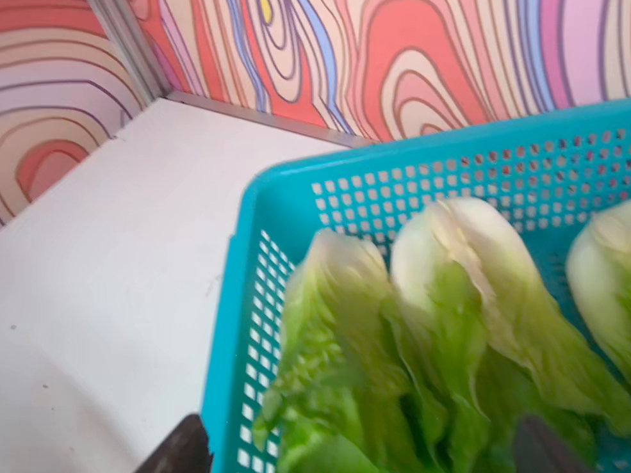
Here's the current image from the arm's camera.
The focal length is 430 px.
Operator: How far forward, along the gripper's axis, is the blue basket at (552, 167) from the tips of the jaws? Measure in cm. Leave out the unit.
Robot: 25.3
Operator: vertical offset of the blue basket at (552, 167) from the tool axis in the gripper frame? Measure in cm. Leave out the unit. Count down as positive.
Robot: 4.7
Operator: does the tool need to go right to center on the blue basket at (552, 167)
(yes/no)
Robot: Yes.
